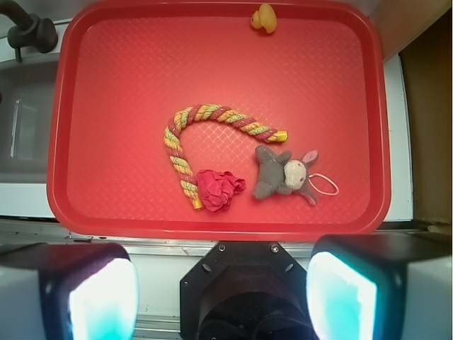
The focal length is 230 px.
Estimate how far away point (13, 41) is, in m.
0.277
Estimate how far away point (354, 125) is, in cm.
28.5
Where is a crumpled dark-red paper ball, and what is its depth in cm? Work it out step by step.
Pixel: (219, 189)
Opposite edges: (198, 192), (245, 185)
Size in pixels = √((245 - 198)² + (192 - 185)²) = 48 px
True size ≈ 5.3 cm
Distance = focal length × true size / size in pixels = 230 × 5.3 / 48 = 25.4 cm
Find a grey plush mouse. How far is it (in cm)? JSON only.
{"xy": [282, 176], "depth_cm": 25.6}
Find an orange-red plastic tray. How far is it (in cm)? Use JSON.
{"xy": [141, 93], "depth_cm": 29.4}
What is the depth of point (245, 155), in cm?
28.5
